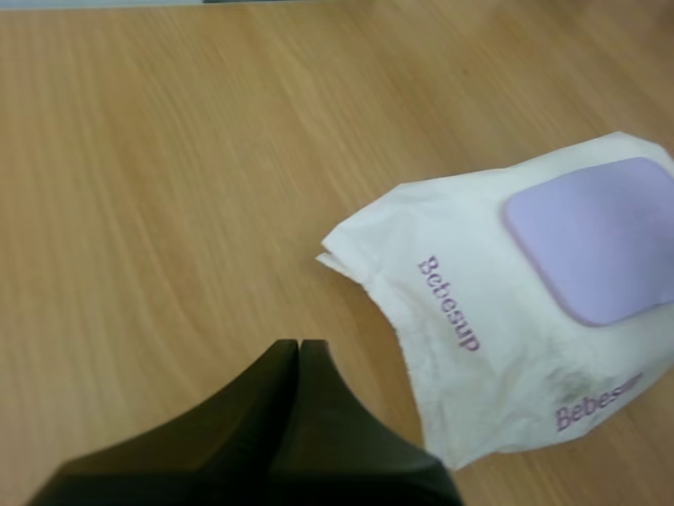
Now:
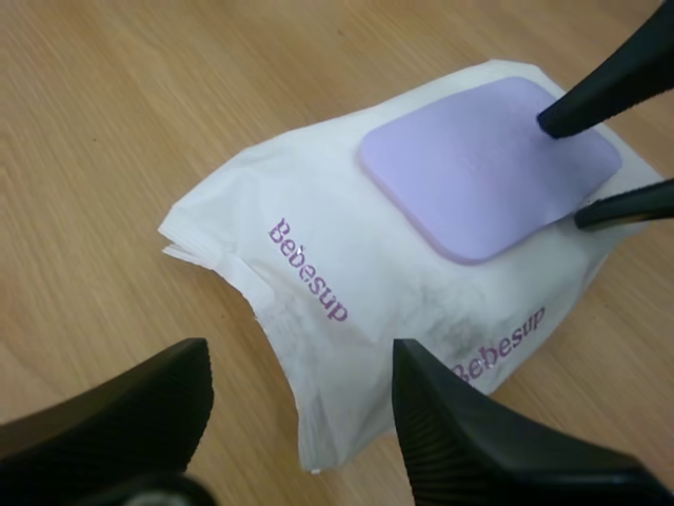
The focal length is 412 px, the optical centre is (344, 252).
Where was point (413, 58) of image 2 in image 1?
[528, 107]
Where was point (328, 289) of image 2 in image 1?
[465, 322]
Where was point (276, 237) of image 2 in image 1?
[425, 270]
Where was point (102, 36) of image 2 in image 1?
[264, 50]
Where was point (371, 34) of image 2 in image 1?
[492, 77]
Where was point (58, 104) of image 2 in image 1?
[227, 109]
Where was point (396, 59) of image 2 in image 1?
[513, 106]
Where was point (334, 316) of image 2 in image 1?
[466, 345]
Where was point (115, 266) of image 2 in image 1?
[266, 259]
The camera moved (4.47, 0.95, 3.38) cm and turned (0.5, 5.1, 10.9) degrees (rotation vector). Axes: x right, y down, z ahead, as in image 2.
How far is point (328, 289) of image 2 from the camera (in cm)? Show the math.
In image 1: (465, 322)
Lens distortion: small
With the camera's turn undone = (465, 322) rotated by (-0.5, -5.1, -10.9) degrees = (437, 304)
Disparity in x = 437 - 328 = 109 px
Pixels from centre = 437 - 344 = 93 px
Depth = (focal length × move right - pixels from centre × move ahead) / disparity = (412 × 4.47 - 93 × 3.38) / 109 = (1841.64 - 314.34) / 109 = 1527.3 / 109 = 14.0 cm
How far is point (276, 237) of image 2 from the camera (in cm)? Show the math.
In image 1: (425, 270)
Lens distortion: small
With the camera's turn undone = (425, 270) rotated by (-0.5, -5.1, -10.9) degrees = (390, 261)
Disparity in x = 390 - 276 = 114 px
Pixels from centre = 390 - 344 = 46 px
Depth = (focal length × move right - pixels from centre × move ahead) / disparity = (412 × 4.47 - 46 × 3.38) / 114 = (1841.64 - 155.48) / 114 = 1686.16 / 114 = 14.8 cm
